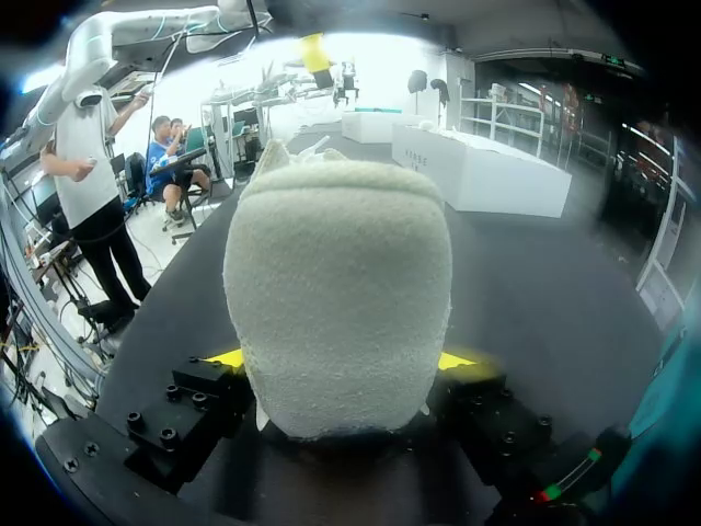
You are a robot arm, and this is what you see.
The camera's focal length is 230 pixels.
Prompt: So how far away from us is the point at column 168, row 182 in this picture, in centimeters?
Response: 173.7 centimeters

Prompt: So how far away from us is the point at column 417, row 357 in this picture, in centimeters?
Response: 6.3 centimeters

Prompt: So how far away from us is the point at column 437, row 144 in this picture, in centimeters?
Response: 32.4 centimeters

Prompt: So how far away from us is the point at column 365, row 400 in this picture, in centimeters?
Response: 6.3 centimeters

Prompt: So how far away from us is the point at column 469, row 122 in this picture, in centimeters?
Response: 359.3 centimeters

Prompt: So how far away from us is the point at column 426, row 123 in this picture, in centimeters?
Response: 47.4 centimeters

